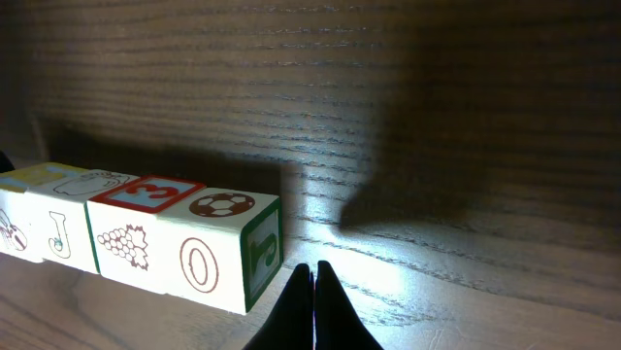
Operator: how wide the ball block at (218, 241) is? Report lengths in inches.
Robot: around 1.7 inches
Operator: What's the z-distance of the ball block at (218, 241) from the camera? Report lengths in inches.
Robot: around 3.5 inches
